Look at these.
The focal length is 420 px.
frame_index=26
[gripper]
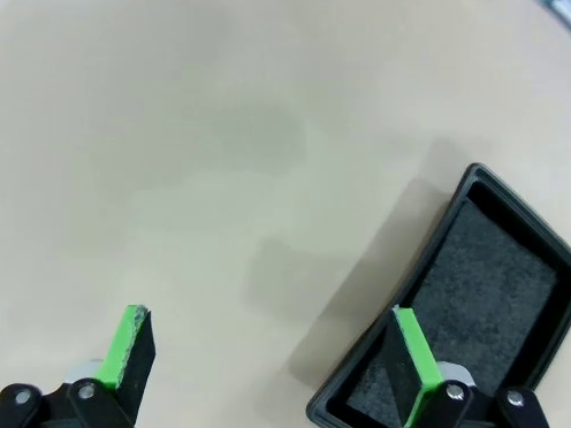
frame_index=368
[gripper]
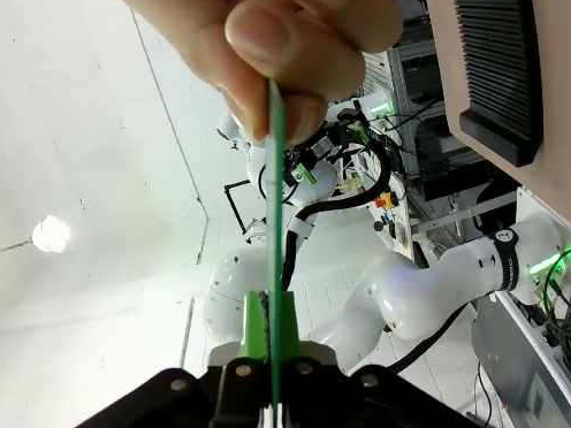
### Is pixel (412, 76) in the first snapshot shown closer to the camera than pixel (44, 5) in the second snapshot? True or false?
true

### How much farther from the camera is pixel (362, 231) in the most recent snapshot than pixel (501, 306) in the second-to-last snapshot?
439.0 centimetres

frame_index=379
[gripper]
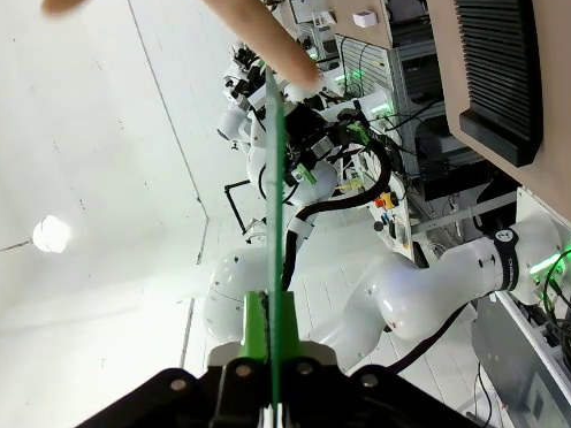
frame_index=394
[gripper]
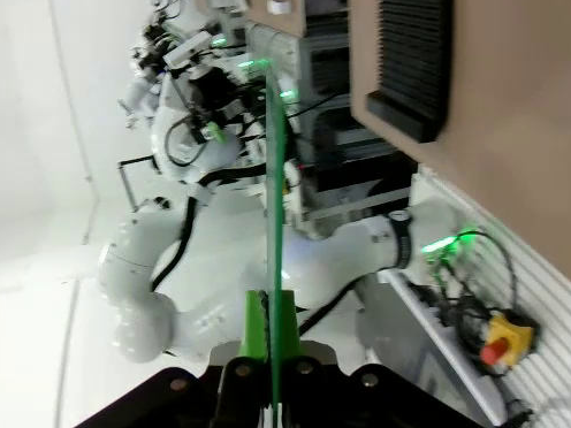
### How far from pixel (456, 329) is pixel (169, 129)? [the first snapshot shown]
about 23.6 centimetres

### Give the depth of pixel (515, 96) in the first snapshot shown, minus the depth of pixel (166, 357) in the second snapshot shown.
-325.6 centimetres

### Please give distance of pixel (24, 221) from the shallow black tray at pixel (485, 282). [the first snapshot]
about 32.5 centimetres

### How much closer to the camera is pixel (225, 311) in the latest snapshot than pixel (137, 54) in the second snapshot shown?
357.6 centimetres

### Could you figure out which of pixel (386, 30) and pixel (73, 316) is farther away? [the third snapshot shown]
pixel (73, 316)

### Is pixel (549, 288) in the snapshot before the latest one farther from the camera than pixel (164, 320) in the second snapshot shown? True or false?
false

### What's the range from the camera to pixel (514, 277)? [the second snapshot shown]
about 71.5 centimetres

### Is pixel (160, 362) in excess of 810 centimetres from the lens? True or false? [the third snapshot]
false

